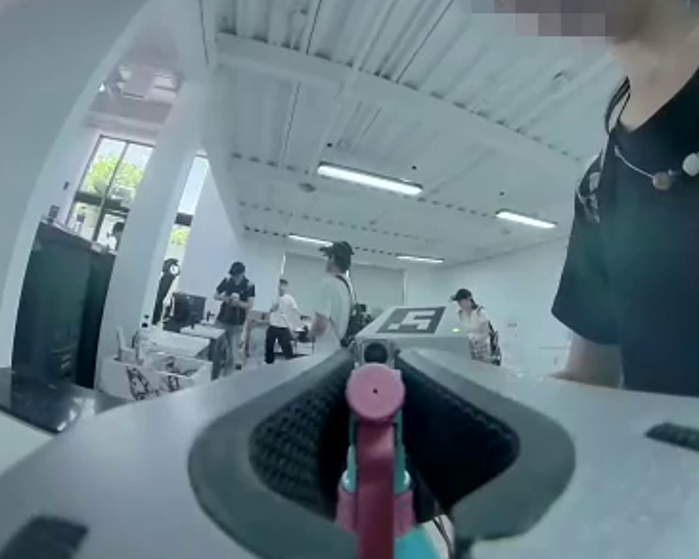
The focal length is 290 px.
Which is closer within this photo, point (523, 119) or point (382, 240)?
point (523, 119)

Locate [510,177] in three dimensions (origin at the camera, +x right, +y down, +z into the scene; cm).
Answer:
(180.1, -108.3, 279.4)

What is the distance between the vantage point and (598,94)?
1438mm

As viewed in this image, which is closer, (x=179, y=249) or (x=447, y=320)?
(x=447, y=320)

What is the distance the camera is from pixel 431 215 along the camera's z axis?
3.839m

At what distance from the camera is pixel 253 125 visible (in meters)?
2.475

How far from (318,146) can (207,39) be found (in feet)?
4.503

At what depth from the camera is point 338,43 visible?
146.2 centimetres

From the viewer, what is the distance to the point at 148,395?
118.9 cm

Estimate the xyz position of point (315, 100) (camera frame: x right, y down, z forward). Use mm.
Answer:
(-302, -1447, 2055)

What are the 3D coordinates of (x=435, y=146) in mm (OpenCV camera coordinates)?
(828, -1254, 2479)

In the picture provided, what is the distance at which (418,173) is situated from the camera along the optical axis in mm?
3045

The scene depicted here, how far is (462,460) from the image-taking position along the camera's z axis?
0.254ft

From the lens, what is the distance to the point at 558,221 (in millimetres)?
3436

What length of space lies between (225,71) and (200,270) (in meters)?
3.382

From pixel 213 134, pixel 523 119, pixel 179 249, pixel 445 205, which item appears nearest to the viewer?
pixel 523 119

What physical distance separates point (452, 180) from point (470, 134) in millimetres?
1119

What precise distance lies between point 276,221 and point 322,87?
2727 millimetres

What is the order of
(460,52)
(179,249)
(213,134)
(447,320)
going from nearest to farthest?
1. (447,320)
2. (460,52)
3. (213,134)
4. (179,249)

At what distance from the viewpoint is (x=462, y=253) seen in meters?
4.440

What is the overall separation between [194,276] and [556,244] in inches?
222.14

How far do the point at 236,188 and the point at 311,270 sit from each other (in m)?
1.769

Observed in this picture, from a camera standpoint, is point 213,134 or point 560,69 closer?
point 560,69
